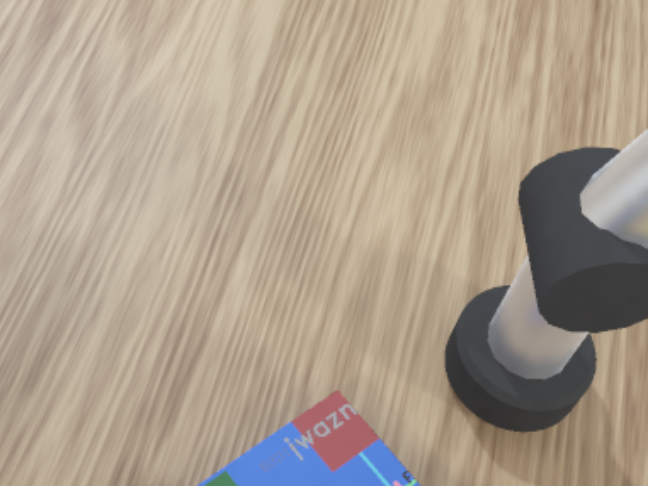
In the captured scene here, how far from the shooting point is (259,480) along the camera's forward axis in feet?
1.71

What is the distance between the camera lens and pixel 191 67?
71.3 centimetres

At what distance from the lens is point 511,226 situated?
2.208 feet

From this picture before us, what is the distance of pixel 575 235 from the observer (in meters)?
0.47

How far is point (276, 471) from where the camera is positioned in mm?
527

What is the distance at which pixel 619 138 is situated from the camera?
735mm

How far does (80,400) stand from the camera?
1.827ft

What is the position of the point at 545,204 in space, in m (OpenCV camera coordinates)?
(0.105, -0.018, 0.491)

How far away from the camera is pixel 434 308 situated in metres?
0.63

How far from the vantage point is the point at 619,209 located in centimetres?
46.0
